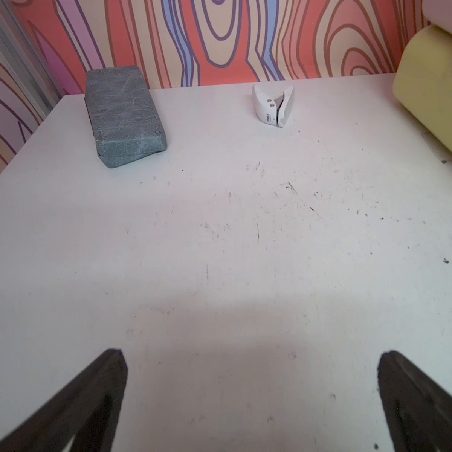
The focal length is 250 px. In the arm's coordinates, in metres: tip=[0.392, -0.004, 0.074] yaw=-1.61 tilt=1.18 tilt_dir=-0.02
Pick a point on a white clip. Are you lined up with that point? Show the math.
White clip: pixel (272, 109)
Spot straight below the gripper: (262, 395)
Gap right in the image ≈ 0.016 m
Gap up in the image ≈ 0.254 m
Image right, in the arm's axes = (cos(yaw), sin(yaw)) = (cos(-1.61), sin(-1.61)) = (-0.039, -0.999)
Image up, in the arm's axes = (-sin(yaw), cos(yaw)) = (0.999, -0.039)
Move = gap right × image right + gap up × image up = 0.016 × (-0.039, -0.999) + 0.254 × (0.999, -0.039) = (0.253, -0.026) m
New position = tip + move = (0.392, -0.004) + (0.253, -0.026) = (0.645, -0.030) m
Length of the move = √(0.253² + (-0.026)²) = 0.254 m
Lined up (within 0.02 m)? 0.254 ≥ 0.02, so no
